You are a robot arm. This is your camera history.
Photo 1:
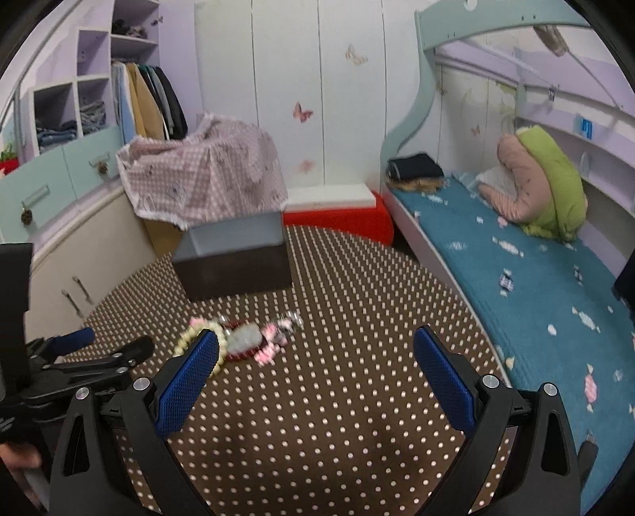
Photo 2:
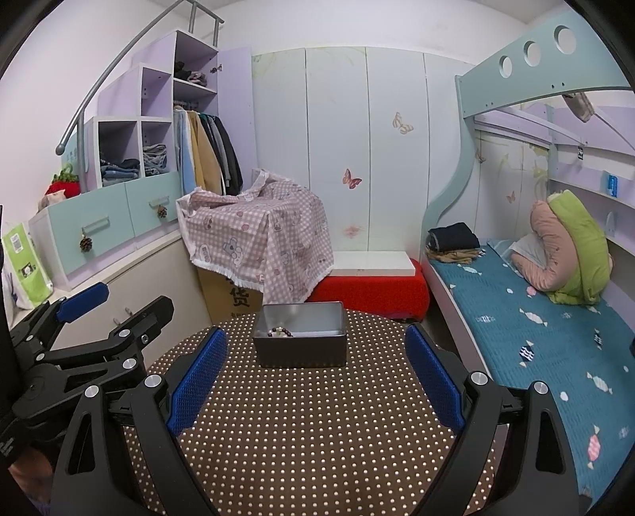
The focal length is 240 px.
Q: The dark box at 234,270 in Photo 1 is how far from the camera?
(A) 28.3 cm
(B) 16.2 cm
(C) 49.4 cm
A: A
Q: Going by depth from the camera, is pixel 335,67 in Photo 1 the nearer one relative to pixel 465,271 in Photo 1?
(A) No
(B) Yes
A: A
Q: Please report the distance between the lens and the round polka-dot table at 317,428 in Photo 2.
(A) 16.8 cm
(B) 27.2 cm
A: B
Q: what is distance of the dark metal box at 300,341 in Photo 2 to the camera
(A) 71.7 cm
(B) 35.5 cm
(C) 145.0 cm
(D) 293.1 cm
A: B
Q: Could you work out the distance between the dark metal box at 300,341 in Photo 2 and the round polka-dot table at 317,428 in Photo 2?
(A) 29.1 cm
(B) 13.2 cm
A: B
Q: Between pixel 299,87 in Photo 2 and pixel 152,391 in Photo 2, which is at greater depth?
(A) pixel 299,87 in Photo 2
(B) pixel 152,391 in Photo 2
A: A
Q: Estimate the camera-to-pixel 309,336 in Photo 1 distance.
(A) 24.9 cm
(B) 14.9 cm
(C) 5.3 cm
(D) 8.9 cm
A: A
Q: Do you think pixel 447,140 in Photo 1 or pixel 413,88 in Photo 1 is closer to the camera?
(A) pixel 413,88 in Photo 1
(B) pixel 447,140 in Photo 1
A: A
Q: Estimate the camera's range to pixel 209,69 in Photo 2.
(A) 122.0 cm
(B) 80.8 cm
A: A
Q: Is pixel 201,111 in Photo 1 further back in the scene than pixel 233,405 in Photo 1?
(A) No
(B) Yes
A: B
